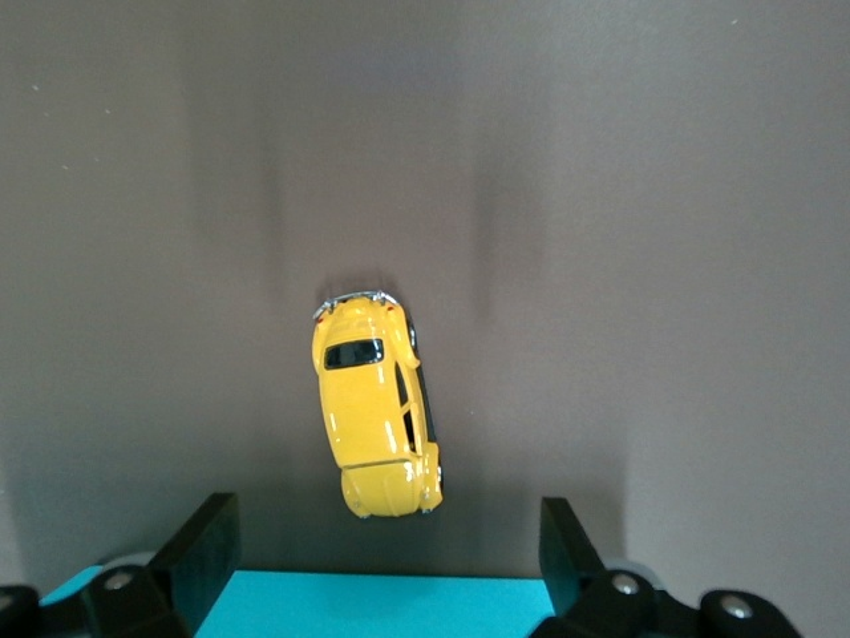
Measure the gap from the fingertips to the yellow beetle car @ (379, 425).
Distance is 5.9 cm.
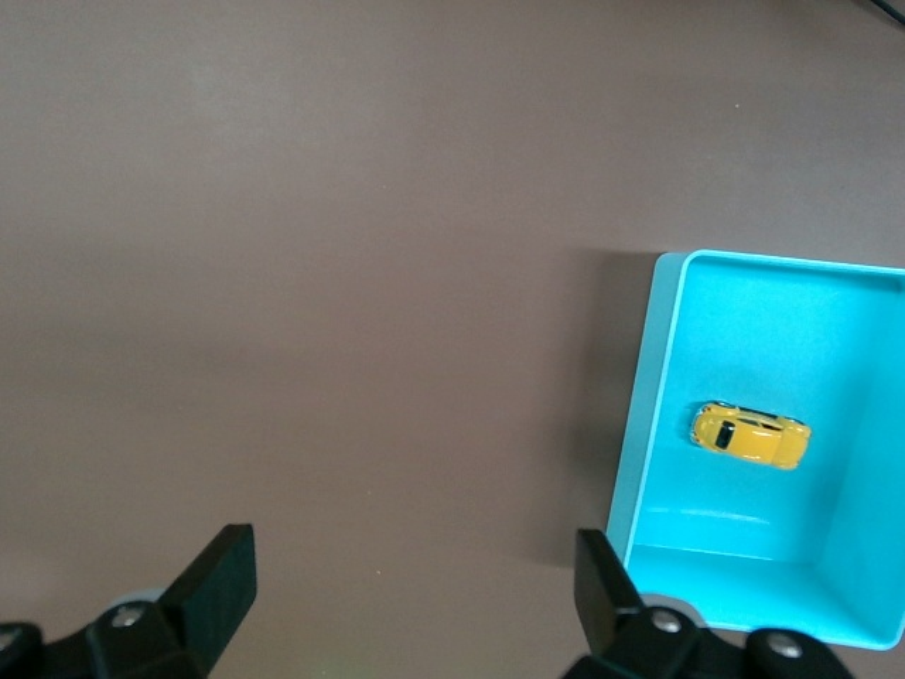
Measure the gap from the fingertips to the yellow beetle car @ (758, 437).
Distance is 43.1 cm.
